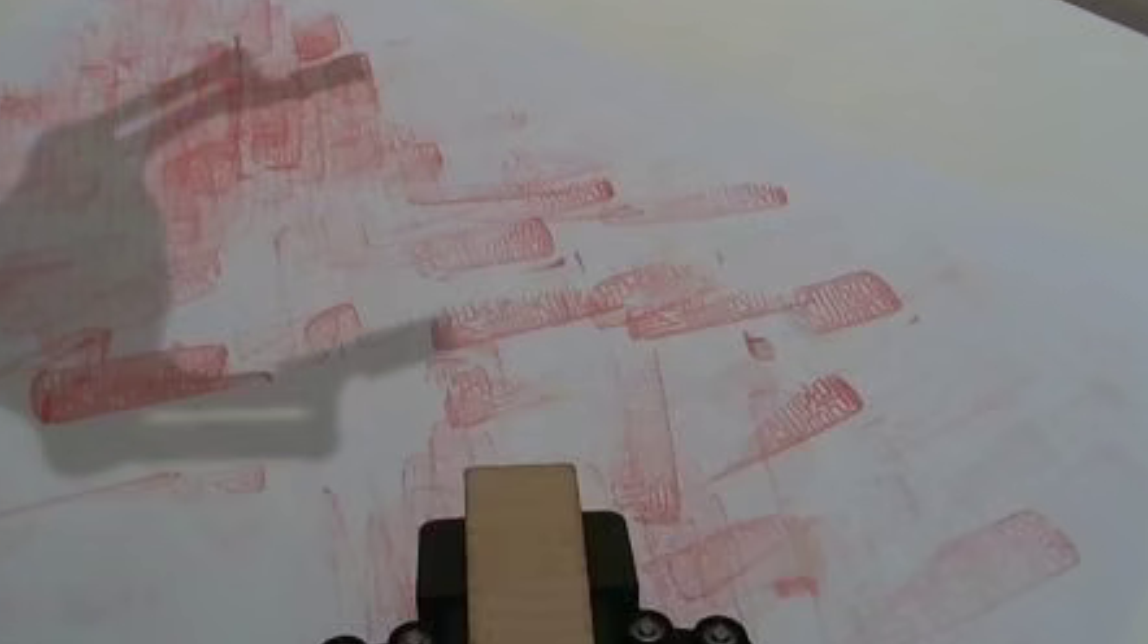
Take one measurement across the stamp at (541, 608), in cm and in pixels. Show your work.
Physical span ≈ 1.7 cm
Edges: (468, 612), (590, 606)
Span in the image = √((590 − 468)² + (612 − 606)²) = 122 px
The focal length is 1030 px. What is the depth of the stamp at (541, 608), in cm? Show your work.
Depth = focal length × physical span ÷ span in the image = 1030 × 1.7 ÷ 122 = 14.4 cm
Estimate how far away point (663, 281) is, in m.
0.222
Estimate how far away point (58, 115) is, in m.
0.262
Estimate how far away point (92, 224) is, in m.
0.240
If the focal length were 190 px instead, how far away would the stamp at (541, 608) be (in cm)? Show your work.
Depth = focal length × physical span ÷ span in the image = 190 × 1.7 ÷ 122 = 2.6 cm
